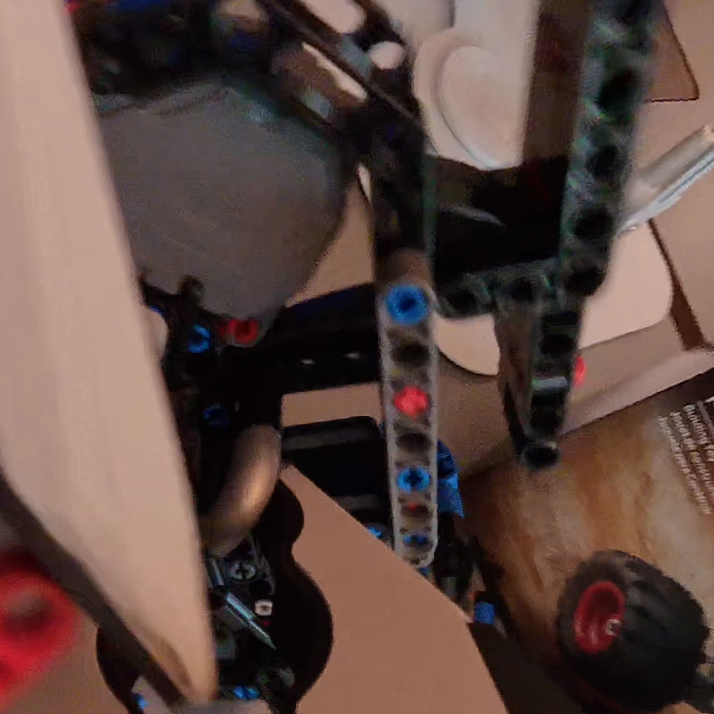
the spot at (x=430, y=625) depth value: 92 mm
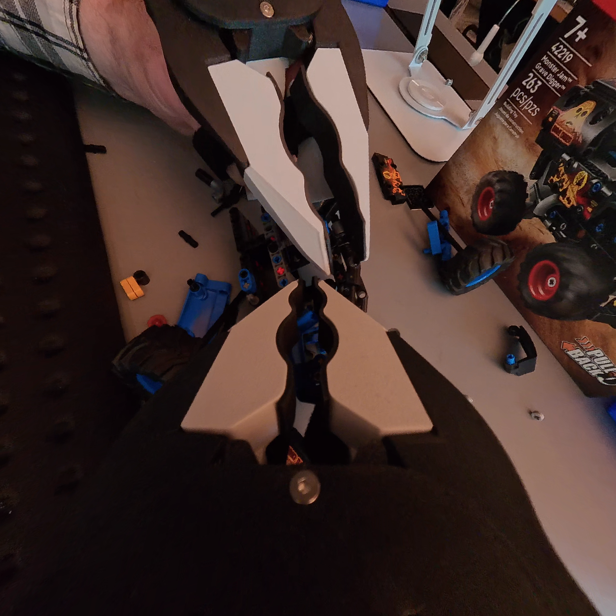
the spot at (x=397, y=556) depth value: 41 mm
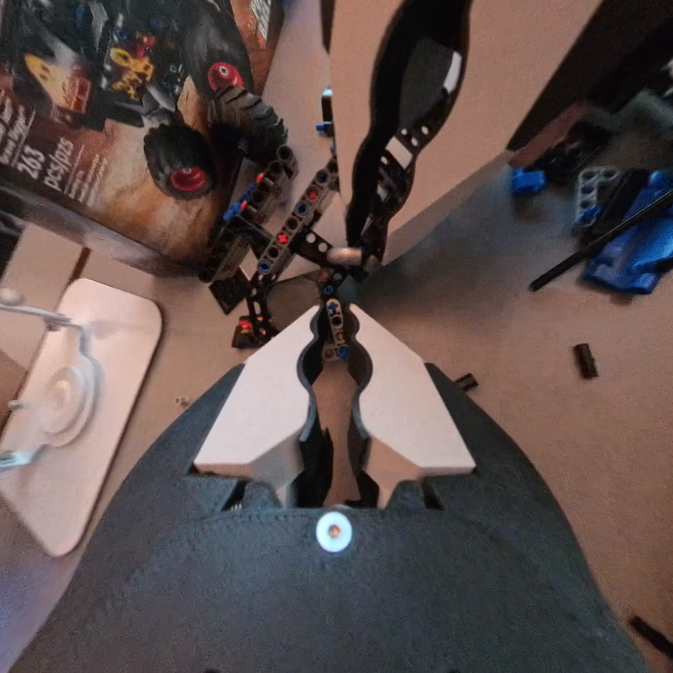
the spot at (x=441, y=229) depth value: 174 mm
